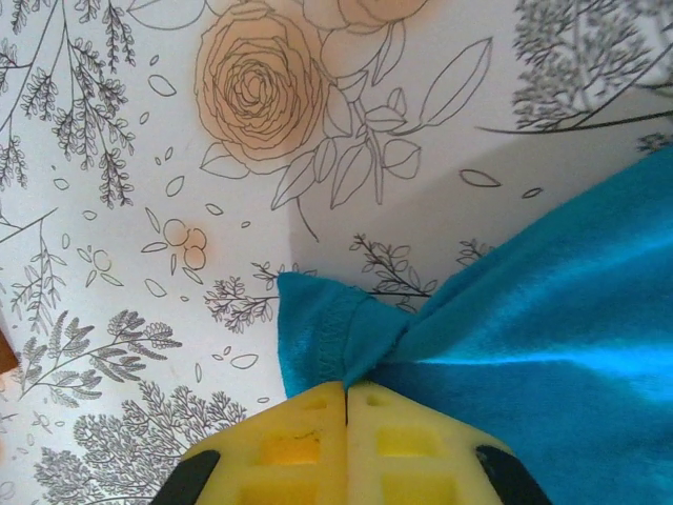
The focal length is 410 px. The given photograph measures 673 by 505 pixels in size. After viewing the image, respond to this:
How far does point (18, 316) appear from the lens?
169 millimetres

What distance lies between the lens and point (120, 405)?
0.159 m

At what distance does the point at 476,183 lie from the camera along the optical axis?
0.090 m

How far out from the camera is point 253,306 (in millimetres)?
122

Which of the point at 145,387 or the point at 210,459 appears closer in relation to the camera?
the point at 210,459

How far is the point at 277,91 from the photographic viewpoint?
0.334ft

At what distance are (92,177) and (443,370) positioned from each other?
124mm

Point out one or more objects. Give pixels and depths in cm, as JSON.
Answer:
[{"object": "flower-printed table cover", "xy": [126, 158], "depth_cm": 12.5}]

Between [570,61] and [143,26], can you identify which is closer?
[570,61]

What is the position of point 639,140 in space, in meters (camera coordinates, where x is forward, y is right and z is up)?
(0.077, 0.057, 0.021)

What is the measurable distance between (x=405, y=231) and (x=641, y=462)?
0.235 feet

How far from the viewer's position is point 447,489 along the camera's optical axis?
0.059 metres

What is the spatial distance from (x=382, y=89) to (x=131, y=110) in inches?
3.01

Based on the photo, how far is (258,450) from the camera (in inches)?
2.65

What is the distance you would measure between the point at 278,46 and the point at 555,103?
0.064 m

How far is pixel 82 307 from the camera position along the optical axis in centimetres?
15.2

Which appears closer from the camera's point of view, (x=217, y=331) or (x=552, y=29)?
(x=552, y=29)

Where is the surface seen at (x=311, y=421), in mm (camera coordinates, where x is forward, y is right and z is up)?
(73, -5, -30)
